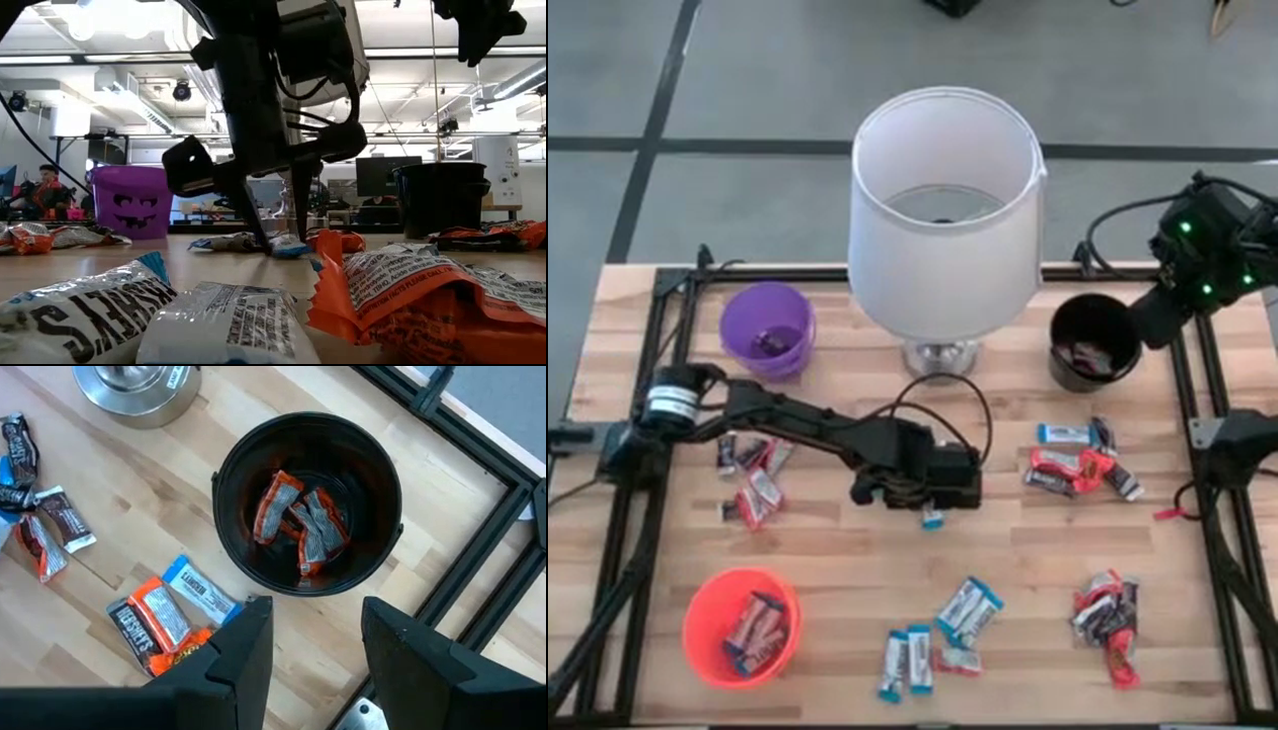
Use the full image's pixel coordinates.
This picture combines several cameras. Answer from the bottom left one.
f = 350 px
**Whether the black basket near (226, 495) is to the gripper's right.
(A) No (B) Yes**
A

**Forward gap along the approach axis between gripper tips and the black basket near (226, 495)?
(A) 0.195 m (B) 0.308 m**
A

